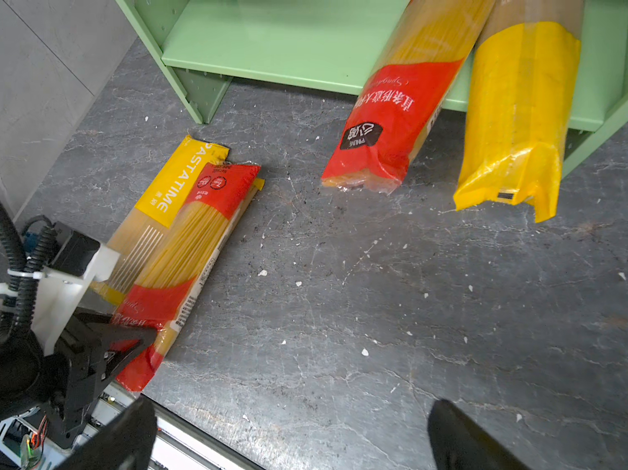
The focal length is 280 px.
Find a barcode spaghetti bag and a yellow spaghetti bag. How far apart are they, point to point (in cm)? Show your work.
Barcode spaghetti bag: at (393, 115), depth ≈ 22.9 cm
Yellow spaghetti bag: at (529, 46), depth ≈ 22.6 cm
Gap across the image ≈ 12.1 cm
Depth gap = 22.9 − 22.6 = 0.3 cm
Straight-line distance = √(gap across the image² + depth gap²) = √(12.1² + 0.3²) = 12.1 cm
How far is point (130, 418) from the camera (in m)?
0.081
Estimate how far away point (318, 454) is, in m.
0.307
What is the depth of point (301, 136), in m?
0.441
